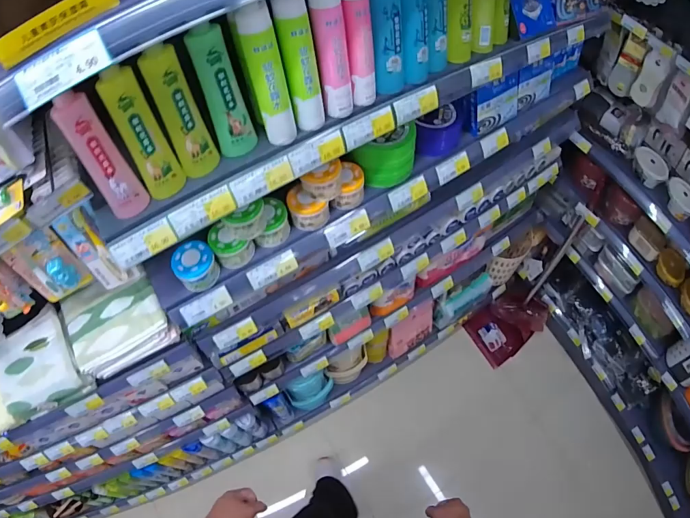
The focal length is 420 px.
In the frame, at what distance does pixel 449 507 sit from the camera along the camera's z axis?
0.681 meters

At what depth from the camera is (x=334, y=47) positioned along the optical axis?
45.2cm

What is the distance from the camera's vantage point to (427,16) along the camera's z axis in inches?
19.66

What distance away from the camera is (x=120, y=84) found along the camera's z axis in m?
0.350

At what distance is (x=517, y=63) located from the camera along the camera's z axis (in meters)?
0.702

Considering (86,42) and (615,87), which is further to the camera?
(615,87)

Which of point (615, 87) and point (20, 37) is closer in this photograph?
point (20, 37)

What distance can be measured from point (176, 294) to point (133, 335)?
0.390 ft

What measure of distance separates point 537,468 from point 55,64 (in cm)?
227.2

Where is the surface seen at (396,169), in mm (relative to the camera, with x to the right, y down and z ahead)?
(94, -156, 729)

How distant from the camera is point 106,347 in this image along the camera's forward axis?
628mm

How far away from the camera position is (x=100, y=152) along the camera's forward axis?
1.248ft

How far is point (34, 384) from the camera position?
588mm

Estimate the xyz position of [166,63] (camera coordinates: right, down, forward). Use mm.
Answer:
(-177, -203, 369)

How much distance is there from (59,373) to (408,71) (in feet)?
2.521

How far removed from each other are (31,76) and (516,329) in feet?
6.174

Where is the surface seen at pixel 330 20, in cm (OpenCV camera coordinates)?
(-0.5, -26.9, 42.2)

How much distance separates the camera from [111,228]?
18.49 inches

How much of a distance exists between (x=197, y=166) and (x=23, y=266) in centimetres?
32.6

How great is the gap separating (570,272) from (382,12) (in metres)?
1.619
